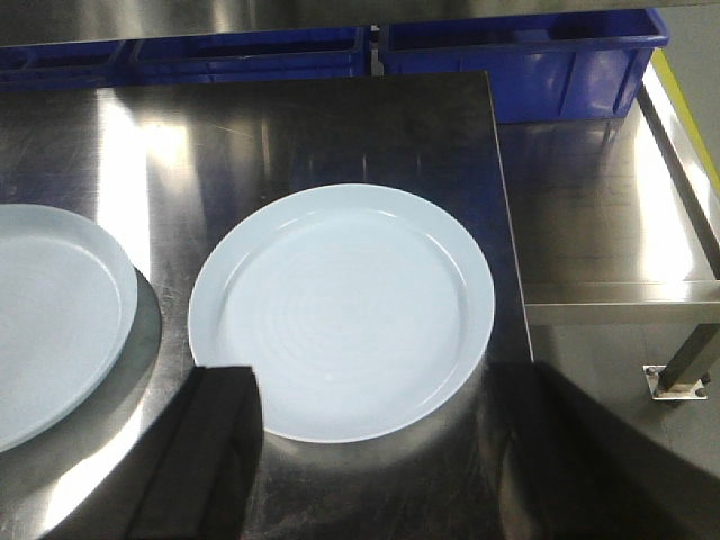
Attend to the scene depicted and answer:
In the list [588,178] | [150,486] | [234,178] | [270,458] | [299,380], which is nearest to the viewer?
[150,486]

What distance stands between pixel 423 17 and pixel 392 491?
0.379 m

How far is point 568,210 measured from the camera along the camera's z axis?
37.05 inches

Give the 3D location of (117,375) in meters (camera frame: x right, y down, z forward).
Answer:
(-0.145, 0.074, 0.334)

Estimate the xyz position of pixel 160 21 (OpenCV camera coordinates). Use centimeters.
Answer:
(-17.4, -19.9, 48.6)

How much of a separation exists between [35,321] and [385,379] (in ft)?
0.764

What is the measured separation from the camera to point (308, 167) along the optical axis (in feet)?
1.455

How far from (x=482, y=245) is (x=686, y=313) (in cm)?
58.8

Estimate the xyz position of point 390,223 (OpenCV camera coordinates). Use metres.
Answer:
(0.021, -0.019, 0.389)

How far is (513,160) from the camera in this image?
1043 millimetres

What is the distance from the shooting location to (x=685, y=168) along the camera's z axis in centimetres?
94.8

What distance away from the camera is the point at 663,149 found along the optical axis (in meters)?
1.014

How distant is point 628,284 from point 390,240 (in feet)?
1.905

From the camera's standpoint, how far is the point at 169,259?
0.392m

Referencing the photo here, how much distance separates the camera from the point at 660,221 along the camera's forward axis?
35.51 inches

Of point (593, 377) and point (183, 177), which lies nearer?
point (183, 177)

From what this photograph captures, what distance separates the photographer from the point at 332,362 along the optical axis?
0.326m

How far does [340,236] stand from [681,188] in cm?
78.7

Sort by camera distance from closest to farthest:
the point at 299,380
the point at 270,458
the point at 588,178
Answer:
the point at 270,458 → the point at 299,380 → the point at 588,178

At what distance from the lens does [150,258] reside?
394 mm

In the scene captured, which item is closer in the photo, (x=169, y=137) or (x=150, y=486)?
(x=150, y=486)

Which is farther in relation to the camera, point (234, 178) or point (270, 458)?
point (234, 178)

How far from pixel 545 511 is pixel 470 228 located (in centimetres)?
31.9
